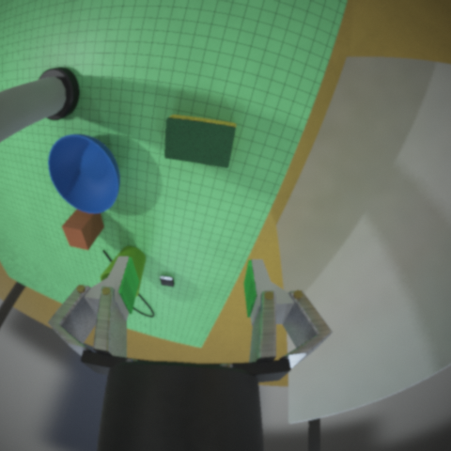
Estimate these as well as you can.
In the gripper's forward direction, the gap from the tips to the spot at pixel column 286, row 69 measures twenty-two centimetres.
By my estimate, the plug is fifty-one centimetres from the camera.
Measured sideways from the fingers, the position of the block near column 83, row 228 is twenty-two centimetres left.
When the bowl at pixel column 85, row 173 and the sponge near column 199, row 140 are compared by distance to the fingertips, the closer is the sponge.
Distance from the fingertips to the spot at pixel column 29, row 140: forty-five centimetres.
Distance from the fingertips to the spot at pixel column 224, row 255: thirty-two centimetres.
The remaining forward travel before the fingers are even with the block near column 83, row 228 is twenty centimetres.
